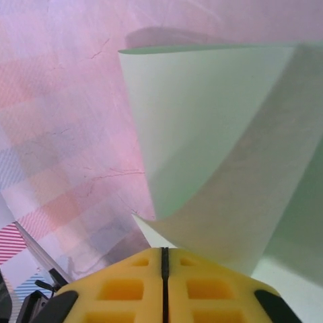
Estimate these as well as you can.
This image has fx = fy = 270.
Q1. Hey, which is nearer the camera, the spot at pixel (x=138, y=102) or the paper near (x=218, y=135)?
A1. the paper near (x=218, y=135)

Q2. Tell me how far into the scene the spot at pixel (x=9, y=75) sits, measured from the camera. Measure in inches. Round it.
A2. 7 in

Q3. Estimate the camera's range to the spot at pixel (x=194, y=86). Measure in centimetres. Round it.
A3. 8 cm

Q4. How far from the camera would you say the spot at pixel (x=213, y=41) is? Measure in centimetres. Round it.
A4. 7 cm

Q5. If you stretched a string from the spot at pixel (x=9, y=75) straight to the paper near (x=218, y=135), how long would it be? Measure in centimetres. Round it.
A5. 17 cm

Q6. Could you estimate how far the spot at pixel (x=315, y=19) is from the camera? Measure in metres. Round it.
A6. 0.05 m

